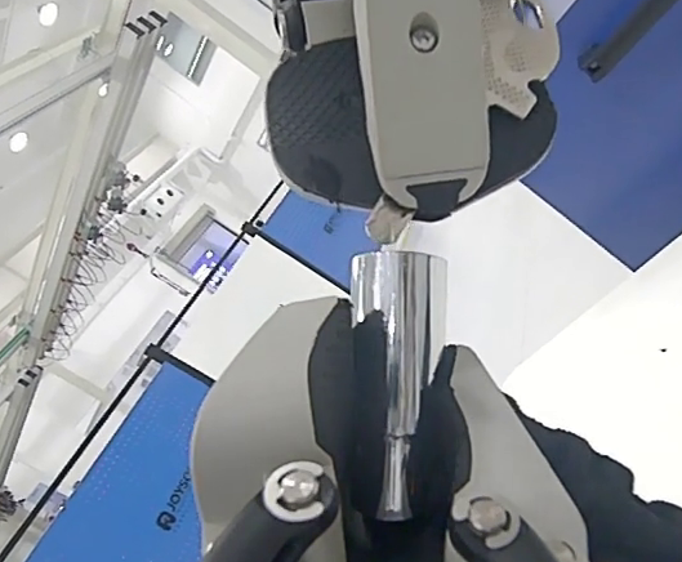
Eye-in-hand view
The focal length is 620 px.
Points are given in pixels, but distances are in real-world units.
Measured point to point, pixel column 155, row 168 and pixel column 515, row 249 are 4.95 metres apart.
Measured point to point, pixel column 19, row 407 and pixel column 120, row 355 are 1.07 metres apart.
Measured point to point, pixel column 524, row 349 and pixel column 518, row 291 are 0.44 metres apart.
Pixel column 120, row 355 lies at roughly 6.07 metres from the camera.
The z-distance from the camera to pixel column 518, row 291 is 2.51 metres.
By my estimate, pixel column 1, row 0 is 4.96 metres from the camera.
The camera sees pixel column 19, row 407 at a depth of 5.99 metres.
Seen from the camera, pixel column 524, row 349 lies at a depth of 2.13 metres.
